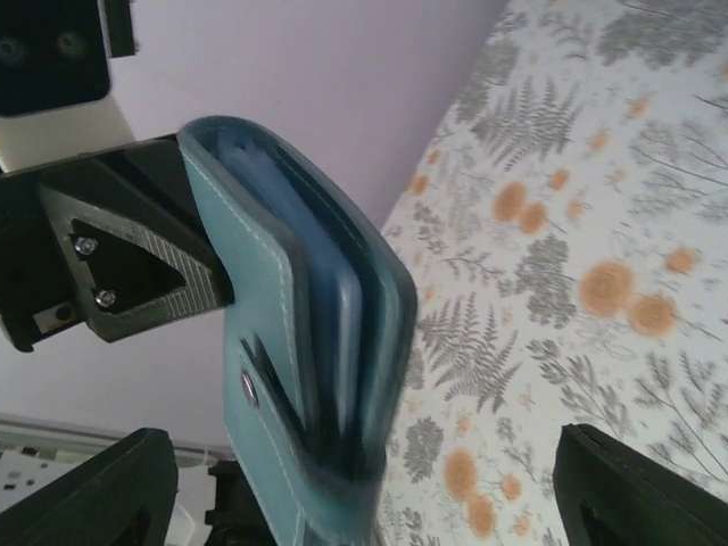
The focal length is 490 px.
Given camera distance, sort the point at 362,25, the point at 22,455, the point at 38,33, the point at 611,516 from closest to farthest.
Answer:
the point at 611,516
the point at 38,33
the point at 22,455
the point at 362,25

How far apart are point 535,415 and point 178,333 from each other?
556 millimetres

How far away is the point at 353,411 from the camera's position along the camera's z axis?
0.088 meters

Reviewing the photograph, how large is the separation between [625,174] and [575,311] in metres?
0.108

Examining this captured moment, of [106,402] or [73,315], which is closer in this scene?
[73,315]

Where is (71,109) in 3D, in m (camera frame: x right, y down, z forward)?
(-0.105, -0.059, 0.174)

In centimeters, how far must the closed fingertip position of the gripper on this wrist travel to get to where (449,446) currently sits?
36.9

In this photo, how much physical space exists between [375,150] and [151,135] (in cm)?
28.4

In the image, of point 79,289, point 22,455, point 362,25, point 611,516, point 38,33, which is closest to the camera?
point 611,516

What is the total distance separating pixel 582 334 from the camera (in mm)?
352

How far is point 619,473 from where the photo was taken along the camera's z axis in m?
0.072

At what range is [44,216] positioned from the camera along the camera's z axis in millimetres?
167

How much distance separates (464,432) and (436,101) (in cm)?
43.2

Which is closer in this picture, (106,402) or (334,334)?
(334,334)

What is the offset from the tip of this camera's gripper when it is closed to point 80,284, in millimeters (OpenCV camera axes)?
(-106, -30, 84)

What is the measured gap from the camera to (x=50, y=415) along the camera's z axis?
0.755 meters

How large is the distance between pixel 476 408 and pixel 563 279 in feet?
0.437

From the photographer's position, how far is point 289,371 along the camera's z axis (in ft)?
0.305

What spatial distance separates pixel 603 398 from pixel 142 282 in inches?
11.52

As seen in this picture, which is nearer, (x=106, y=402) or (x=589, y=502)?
(x=589, y=502)

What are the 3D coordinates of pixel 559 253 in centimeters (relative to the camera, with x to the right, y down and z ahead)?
(15.8, -1.6, 39.5)

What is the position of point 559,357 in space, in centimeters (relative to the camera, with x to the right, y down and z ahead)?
(14.6, 6.3, 36.4)

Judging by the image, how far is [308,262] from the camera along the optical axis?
0.082 meters

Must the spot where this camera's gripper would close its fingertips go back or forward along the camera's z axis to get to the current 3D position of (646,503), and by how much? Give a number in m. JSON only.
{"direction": "back", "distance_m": 0.029}

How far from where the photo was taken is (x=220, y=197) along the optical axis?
98mm

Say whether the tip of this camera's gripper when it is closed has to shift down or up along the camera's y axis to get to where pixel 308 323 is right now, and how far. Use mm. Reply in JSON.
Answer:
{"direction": "up", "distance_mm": 26}

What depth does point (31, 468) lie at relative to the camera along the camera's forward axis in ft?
1.349
